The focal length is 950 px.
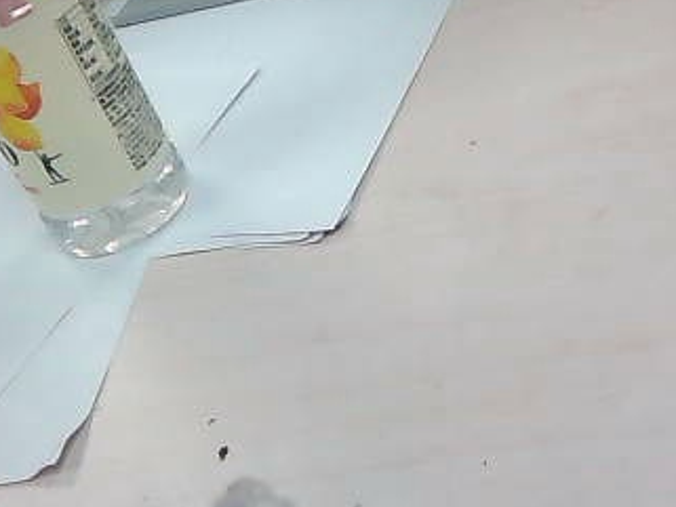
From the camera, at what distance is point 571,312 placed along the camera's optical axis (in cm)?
29.7

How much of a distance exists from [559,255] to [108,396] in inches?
6.29

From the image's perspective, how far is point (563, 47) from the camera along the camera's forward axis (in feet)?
1.35

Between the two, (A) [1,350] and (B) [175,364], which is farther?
(A) [1,350]

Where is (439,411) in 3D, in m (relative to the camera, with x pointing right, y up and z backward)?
(0.029, -0.045, -0.284)

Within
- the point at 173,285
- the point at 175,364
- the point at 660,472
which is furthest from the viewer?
the point at 173,285

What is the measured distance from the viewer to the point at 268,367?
1.048 ft

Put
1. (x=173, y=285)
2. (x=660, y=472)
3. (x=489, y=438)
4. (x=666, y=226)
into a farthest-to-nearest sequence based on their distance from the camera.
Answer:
(x=173, y=285), (x=666, y=226), (x=489, y=438), (x=660, y=472)

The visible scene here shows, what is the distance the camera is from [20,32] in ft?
1.11

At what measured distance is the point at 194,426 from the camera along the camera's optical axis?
0.31 meters

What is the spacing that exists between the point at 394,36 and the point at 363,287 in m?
0.18

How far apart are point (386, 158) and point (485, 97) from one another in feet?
0.17

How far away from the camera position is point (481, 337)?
30.1 centimetres

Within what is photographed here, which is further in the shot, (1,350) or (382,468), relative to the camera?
(1,350)

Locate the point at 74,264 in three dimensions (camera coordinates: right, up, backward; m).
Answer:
(-0.112, -0.005, -0.404)

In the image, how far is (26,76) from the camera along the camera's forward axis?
347mm

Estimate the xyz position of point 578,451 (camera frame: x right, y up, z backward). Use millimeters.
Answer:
(62, -51, -260)

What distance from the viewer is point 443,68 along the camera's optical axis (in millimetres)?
430

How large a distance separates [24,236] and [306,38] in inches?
6.95

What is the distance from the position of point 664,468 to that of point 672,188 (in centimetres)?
11.0

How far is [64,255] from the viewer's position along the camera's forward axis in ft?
1.35

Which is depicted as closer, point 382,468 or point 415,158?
point 382,468

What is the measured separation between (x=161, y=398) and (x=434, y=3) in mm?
260
